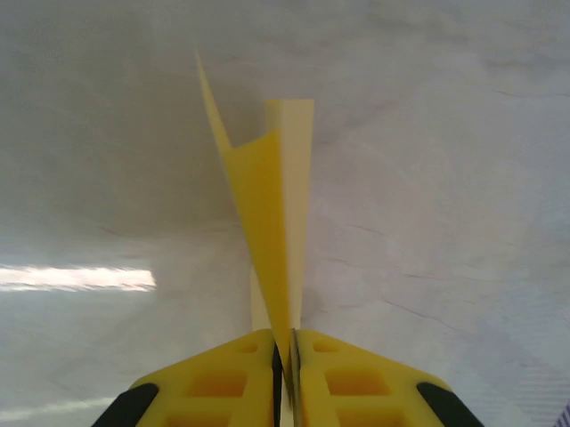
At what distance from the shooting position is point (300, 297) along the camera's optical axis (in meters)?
0.156

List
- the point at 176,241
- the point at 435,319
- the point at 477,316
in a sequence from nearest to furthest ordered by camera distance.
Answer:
the point at 176,241 < the point at 435,319 < the point at 477,316

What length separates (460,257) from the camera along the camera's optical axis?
0.204m

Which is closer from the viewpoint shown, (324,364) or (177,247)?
(324,364)

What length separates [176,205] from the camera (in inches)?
4.53

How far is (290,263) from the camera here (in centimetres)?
14.5

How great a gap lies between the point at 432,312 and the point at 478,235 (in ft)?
0.178

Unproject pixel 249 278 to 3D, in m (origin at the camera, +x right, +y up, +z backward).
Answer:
(-0.012, -0.026, -0.140)

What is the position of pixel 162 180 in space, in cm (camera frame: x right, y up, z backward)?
(-3.7, 1.1, -11.0)

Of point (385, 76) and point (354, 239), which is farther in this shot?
point (354, 239)

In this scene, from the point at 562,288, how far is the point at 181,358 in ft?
1.047

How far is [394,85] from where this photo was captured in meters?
0.136

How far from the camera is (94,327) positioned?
11.8 centimetres

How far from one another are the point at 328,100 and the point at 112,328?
111 millimetres

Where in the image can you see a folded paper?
[267,205]

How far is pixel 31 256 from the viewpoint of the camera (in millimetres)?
101

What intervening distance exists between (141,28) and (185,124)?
2.8 centimetres

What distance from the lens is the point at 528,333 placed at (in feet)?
0.976
